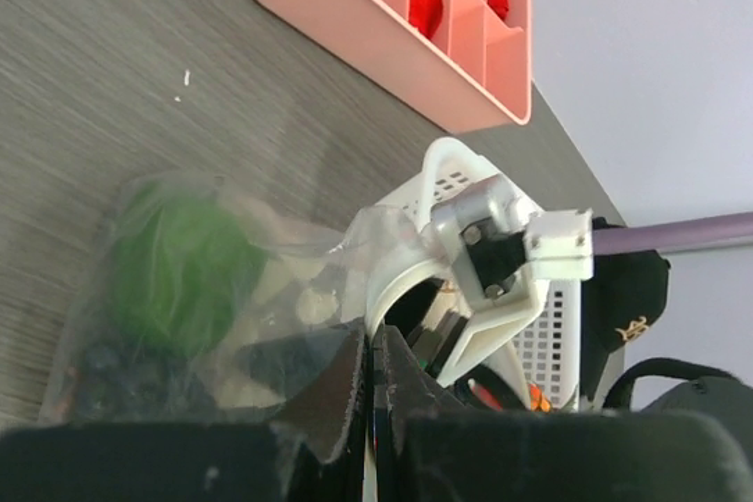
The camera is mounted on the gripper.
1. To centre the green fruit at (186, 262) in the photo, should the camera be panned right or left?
left
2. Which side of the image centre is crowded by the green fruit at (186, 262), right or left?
left
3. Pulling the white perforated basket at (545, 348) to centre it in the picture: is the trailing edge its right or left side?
right
